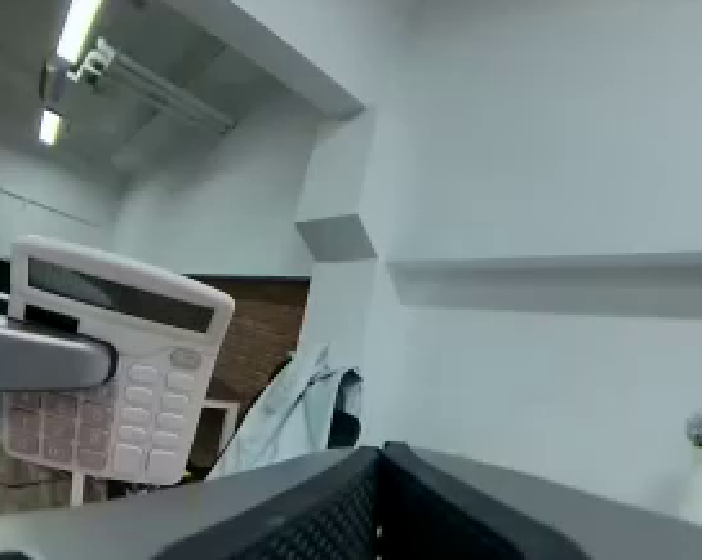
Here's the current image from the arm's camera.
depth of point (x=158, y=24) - 2577 mm
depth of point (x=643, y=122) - 916 mm
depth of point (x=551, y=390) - 1104 mm
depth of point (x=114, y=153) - 4714 mm
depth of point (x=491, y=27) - 1419 mm
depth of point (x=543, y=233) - 1086 mm
